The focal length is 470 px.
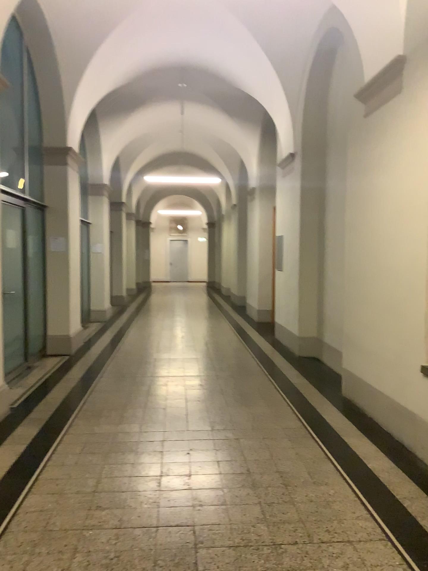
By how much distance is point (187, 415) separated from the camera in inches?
171

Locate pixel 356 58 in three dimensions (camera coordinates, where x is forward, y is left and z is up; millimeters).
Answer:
(4680, -1418, 2183)

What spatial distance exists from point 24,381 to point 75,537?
2448 mm

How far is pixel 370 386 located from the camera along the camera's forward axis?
4.44 m

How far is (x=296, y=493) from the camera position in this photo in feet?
9.64

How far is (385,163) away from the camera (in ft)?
13.4

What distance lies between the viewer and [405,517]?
2.68 meters

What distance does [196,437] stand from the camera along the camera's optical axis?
12.6 feet

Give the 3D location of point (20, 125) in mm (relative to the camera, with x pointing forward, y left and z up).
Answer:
(4648, 1893, 1512)

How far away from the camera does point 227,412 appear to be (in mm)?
4418

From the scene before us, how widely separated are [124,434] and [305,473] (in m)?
1.50

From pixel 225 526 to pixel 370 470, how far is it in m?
1.21

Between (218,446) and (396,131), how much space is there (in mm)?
2888

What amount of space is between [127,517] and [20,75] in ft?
13.0

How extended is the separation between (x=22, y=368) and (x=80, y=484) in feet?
7.45

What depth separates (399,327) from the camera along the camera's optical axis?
378cm

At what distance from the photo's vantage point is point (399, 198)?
12.5 ft

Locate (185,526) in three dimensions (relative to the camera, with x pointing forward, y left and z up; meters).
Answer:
(2.57, 0.15, -1.34)
